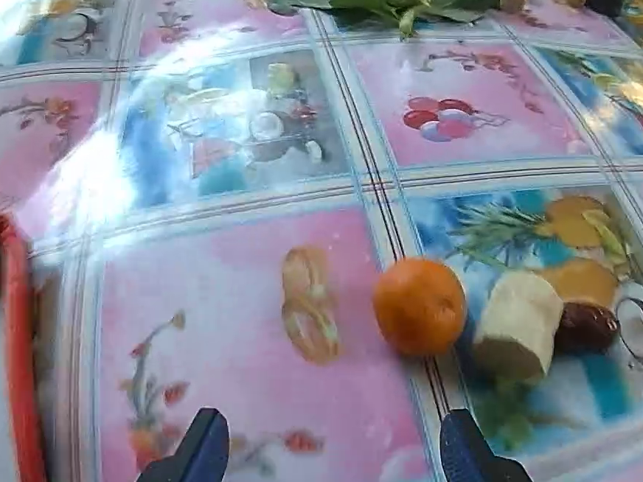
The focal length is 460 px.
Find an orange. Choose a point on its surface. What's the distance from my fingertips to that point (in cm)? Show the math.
Where the fingertips would meet: pixel (333, 417), depth ≈ 13.1 cm
Orange: pixel (419, 301), depth ≈ 15.6 cm
Ahead = object depth - fingertip depth = 15.6 - 13.1 = 2.5 cm
Right of the fingertips ≈ 3.0 cm
Down from the fingertips ≈ -3.4 cm
Distance = sqrt(ahead^2 + right^2 + down^2) = sqrt(2.5^2 + 3.0^2 + (-3.4)^2) = 5.2 cm
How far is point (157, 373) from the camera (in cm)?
17.4
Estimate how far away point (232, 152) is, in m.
0.229
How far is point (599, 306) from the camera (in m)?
0.171
